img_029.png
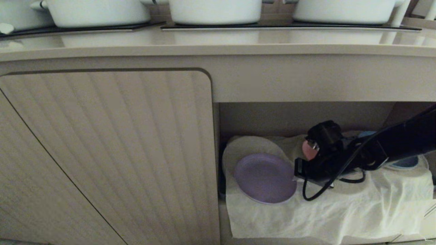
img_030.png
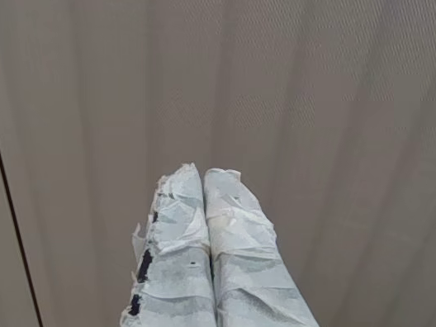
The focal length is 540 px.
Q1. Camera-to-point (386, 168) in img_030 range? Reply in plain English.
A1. The distance between the lens and point (386, 168) in img_030 is 401 millimetres.

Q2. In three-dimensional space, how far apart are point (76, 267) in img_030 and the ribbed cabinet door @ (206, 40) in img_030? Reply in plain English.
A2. Between point (76, 267) in img_030 and the ribbed cabinet door @ (206, 40) in img_030, the distance is 230 millimetres.

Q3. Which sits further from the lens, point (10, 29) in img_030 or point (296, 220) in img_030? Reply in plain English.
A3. In terms of distance to the camera, between point (296, 220) in img_030 and point (10, 29) in img_030 the larger belongs to point (296, 220) in img_030.

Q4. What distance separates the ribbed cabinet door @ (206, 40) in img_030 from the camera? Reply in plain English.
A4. Seen from the camera, the ribbed cabinet door @ (206, 40) in img_030 lies at a depth of 330 millimetres.

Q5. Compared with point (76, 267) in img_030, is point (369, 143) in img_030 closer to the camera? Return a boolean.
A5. true

